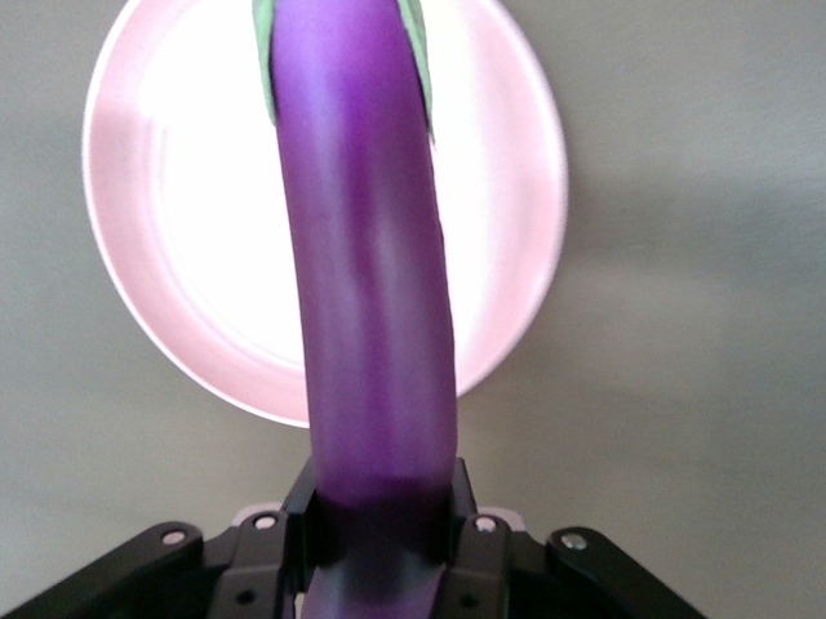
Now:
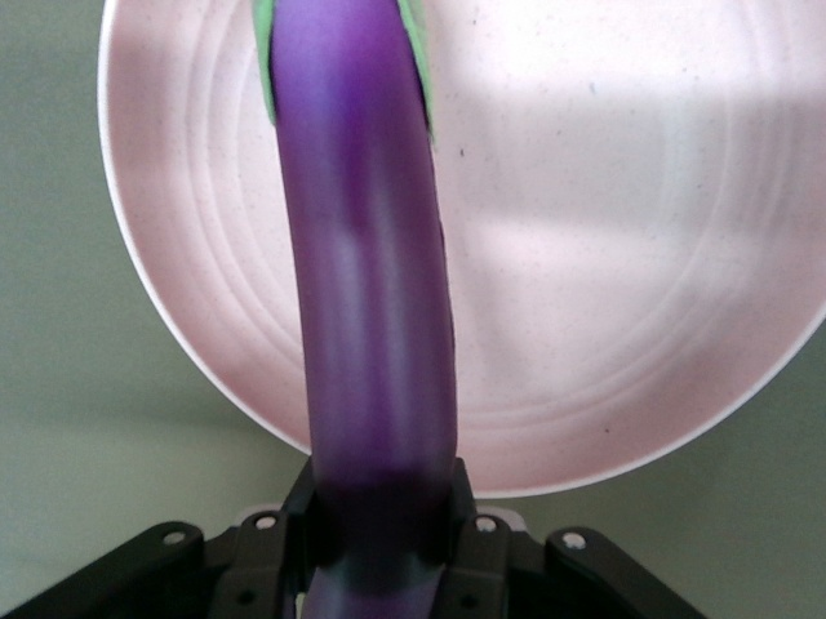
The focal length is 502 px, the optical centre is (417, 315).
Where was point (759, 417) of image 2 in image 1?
[542, 383]
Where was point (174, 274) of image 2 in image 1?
[125, 254]
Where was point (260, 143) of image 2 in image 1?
[187, 171]
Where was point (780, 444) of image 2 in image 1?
[561, 406]
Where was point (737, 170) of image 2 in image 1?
[487, 196]
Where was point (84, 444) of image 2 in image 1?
[66, 387]
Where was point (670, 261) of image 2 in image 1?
[453, 258]
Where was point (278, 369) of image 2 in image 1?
[193, 326]
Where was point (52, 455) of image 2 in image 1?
[43, 395]
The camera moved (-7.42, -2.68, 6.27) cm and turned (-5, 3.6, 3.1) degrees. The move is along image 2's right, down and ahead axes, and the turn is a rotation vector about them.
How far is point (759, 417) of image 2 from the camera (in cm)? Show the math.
In image 1: (542, 383)
Lens distortion: small
Without the rotation = (542, 383) rotated by (5, -3.6, -3.1) degrees = (510, 332)
Shift in x = 510 - 759 = -249 px
Pixels from centre = 510 - 417 = 93 px
Depth = (focal length * move right - pixels from centre * move ahead) / shift = (502 * (-7.42) - 93 * 6.27) / (-249) = (-3724.84 - 583.11) / (-249) = -4307.95 / (-249) = 17.3 cm
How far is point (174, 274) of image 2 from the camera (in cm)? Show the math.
In image 1: (125, 254)
Lens distortion: small
Without the rotation = (125, 254) rotated by (5, -3.6, -3.1) degrees = (72, 223)
Shift in x = 72 - 174 = -102 px
Pixels from centre = 72 - 417 = -345 px
Depth = (focal length * move right - pixels from centre * move ahead) / shift = (502 * (-7.42) - (-345) * 6.27) / (-102) = (-3724.84 - (-2163.15)) / (-102) = -1561.69 / (-102) = 15.3 cm
